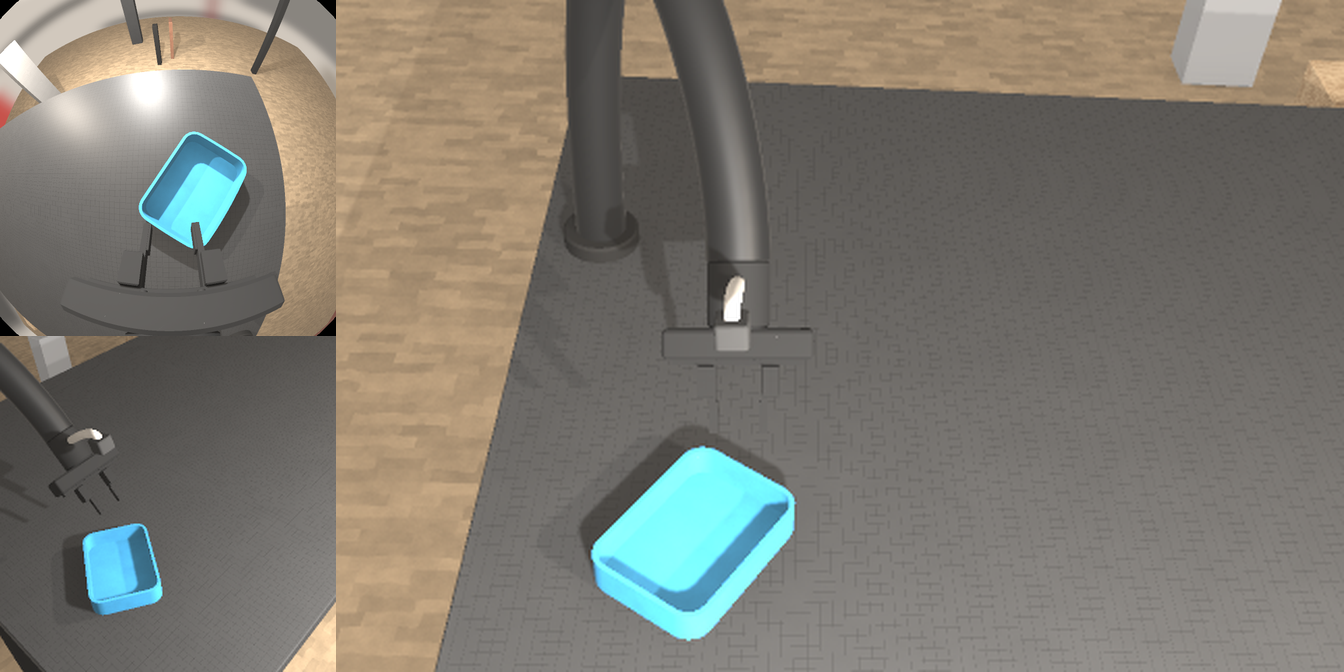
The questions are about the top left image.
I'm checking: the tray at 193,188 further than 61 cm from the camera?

no

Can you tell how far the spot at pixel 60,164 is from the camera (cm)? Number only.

28.1

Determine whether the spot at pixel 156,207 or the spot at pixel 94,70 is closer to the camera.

spot at pixel 156,207

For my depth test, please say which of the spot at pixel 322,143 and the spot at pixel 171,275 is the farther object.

spot at pixel 322,143

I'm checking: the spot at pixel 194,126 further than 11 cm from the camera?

yes

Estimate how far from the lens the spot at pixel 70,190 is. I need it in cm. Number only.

26.3

